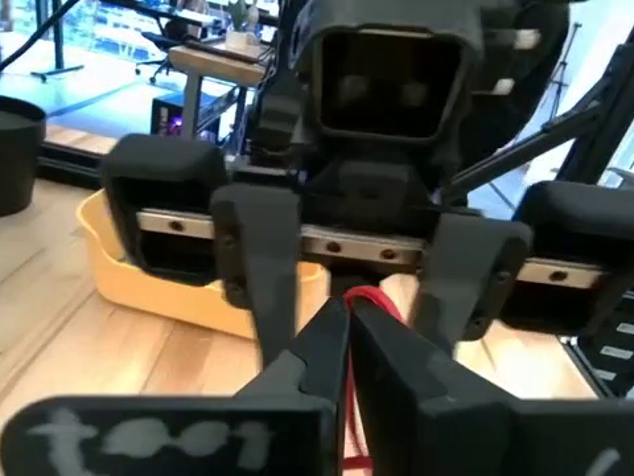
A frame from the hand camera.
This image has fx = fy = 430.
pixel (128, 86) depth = 3.909m
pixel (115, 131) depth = 2.899m
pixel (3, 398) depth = 0.264m
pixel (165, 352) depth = 0.329m
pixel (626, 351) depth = 0.609m
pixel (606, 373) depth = 0.628m
